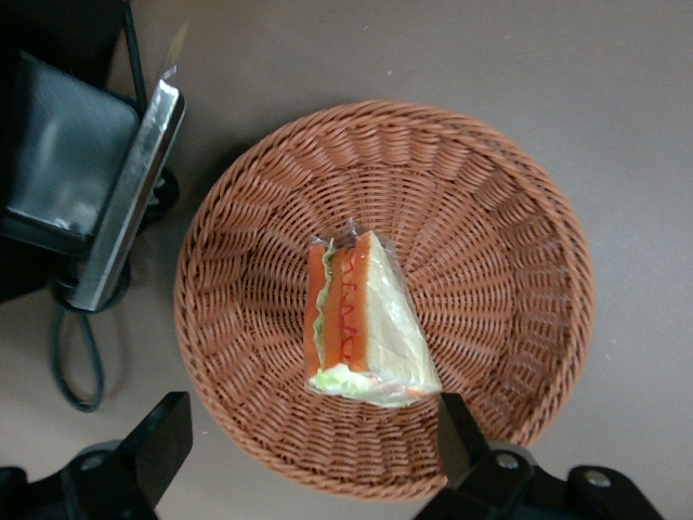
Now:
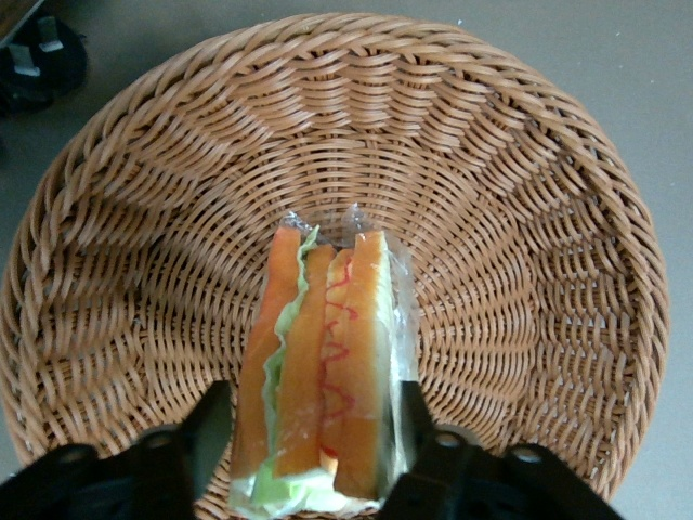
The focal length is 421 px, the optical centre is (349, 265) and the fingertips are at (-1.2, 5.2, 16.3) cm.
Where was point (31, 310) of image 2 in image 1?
[192, 297]
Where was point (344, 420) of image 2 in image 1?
[352, 340]
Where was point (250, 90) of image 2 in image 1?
[296, 154]
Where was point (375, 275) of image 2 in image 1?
[366, 261]
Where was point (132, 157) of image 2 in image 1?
[235, 205]
